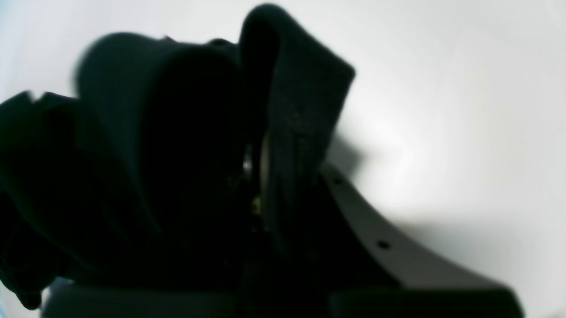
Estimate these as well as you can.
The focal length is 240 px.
Input: Give the depth of the point at column 562, row 89 relative to the camera. Measure in inches. Return JSON.
Output: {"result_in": 6.3}
